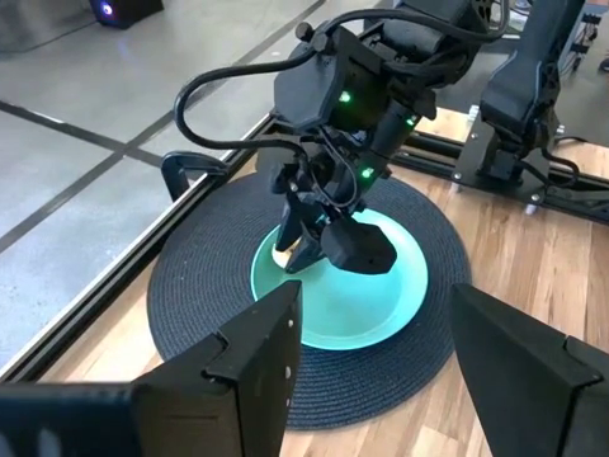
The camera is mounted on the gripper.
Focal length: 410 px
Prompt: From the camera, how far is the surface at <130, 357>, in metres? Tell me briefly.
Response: The surface at <130, 357> lies at roughly 0.455 metres from the camera.

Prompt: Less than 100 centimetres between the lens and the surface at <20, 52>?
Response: no

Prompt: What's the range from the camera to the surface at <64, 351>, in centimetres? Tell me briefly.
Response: The camera sees the surface at <64, 351> at a depth of 46.3 centimetres.

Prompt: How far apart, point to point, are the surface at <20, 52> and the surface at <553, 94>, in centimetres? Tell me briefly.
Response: Taking depth into account, the surface at <20, 52> and the surface at <553, 94> are 387.1 centimetres apart.

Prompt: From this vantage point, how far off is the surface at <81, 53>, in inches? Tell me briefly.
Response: The camera sees the surface at <81, 53> at a depth of 126.9 inches.

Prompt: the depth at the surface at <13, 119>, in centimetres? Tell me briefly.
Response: In camera coordinates, the surface at <13, 119> has a depth of 264.3 centimetres.

